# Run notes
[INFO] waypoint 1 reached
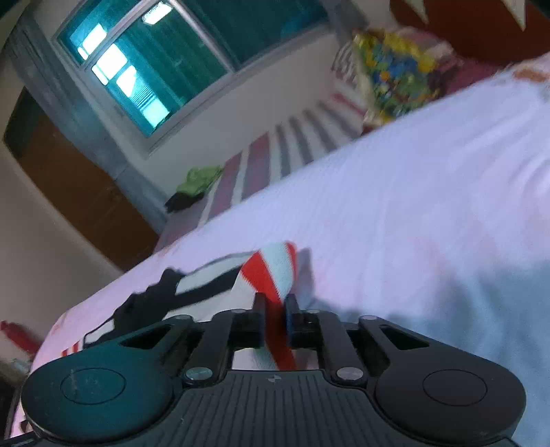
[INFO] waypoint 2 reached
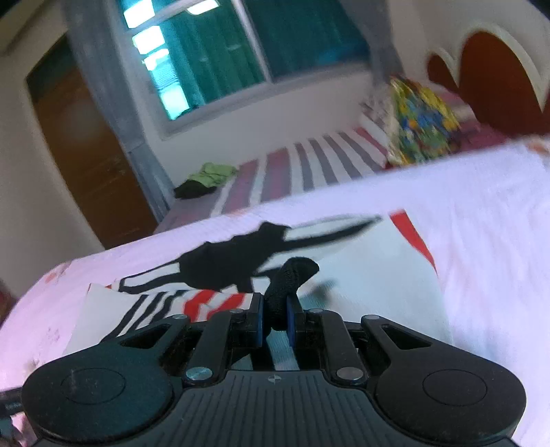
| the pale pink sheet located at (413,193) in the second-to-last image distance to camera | 0.179 m |
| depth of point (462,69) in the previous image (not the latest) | 0.646 m |
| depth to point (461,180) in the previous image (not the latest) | 0.155 m |
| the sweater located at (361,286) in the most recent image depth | 0.207 m |
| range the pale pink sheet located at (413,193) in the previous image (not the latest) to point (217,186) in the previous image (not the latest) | 1.293 m |
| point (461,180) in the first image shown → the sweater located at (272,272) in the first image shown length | 0.160 m |
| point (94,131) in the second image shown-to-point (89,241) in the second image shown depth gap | 0.513 m |
